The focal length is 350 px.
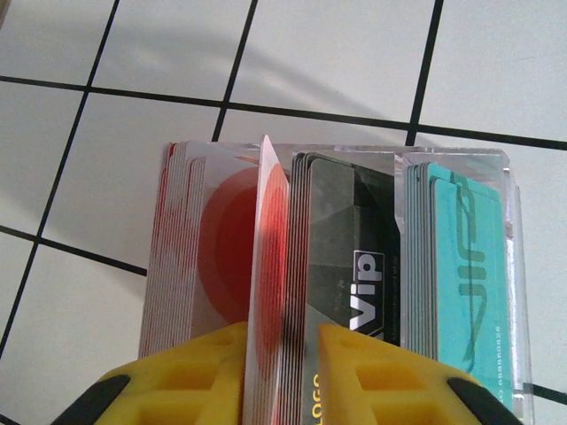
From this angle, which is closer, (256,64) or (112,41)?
(256,64)

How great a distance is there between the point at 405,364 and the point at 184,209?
70mm

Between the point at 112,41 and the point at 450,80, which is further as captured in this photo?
the point at 112,41

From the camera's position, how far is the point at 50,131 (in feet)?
0.738

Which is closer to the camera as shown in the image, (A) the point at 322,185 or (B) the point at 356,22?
(A) the point at 322,185

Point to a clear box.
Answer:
(461, 156)

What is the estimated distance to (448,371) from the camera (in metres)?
0.066

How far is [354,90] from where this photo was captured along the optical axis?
175 mm

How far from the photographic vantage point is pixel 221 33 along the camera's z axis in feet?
0.667

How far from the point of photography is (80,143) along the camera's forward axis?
8.52 inches

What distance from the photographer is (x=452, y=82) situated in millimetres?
164

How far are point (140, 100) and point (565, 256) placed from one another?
228 mm

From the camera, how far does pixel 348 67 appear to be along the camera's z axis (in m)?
0.179

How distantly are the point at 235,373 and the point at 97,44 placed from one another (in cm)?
24.3

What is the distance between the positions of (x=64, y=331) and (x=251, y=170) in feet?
0.533

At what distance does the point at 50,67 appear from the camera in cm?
23.6

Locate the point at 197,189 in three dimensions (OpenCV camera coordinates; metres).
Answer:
(-0.025, -0.007, 0.102)

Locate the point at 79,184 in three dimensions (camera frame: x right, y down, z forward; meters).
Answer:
(-0.123, -0.018, 0.211)
